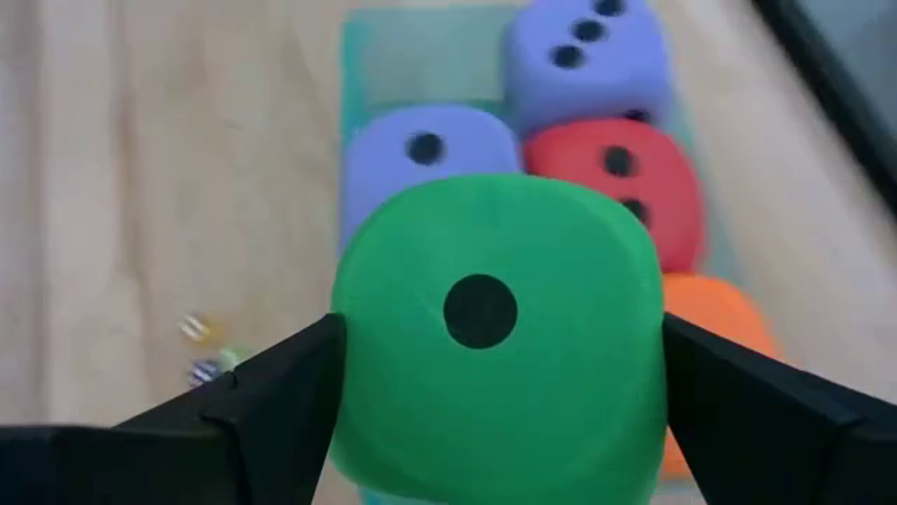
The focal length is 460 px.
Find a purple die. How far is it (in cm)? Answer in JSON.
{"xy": [586, 72], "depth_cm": 21.5}
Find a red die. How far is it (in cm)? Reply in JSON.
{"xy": [611, 155], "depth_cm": 20.5}
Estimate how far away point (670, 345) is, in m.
0.092
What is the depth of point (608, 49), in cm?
22.3
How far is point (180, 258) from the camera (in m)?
0.249
